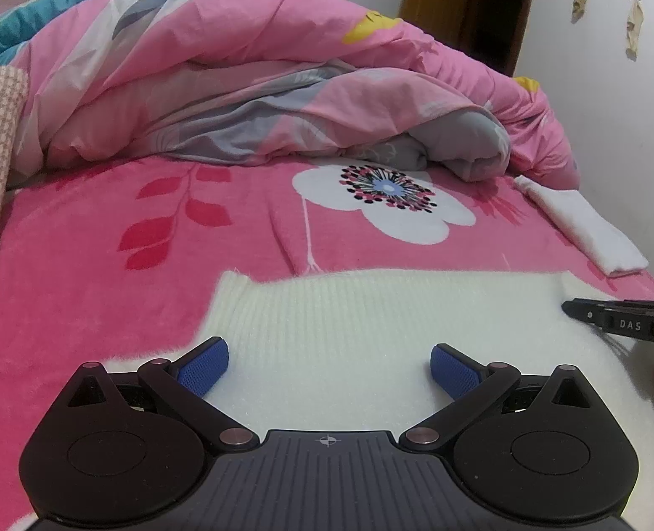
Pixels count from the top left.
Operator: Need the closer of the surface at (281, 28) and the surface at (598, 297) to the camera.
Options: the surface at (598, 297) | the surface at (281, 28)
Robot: the surface at (598, 297)
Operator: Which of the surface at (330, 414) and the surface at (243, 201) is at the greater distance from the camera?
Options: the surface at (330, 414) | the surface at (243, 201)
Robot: the surface at (243, 201)
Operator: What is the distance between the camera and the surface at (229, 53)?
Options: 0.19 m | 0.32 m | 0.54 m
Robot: 0.32 m
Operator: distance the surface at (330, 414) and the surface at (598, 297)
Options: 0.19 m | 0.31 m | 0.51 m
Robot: 0.31 m
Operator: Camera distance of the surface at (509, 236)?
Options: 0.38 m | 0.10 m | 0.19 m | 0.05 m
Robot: 0.38 m
